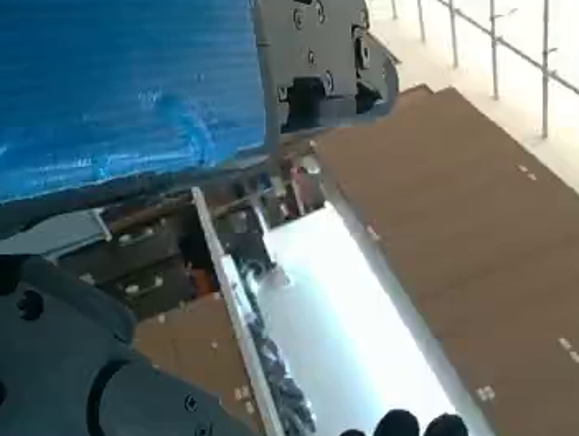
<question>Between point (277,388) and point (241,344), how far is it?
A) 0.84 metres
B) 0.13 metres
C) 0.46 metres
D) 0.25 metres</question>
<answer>D</answer>
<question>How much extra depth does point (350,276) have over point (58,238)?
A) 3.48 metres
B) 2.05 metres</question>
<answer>B</answer>
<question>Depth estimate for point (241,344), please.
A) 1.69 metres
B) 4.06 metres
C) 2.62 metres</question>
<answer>C</answer>
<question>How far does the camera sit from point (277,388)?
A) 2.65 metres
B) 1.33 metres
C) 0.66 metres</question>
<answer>A</answer>
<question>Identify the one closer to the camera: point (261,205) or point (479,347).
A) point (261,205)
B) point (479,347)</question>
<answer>B</answer>
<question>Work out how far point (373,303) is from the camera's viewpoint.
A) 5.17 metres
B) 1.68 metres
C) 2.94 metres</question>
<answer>C</answer>
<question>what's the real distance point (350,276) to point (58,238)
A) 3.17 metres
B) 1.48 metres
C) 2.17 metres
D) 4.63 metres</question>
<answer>C</answer>
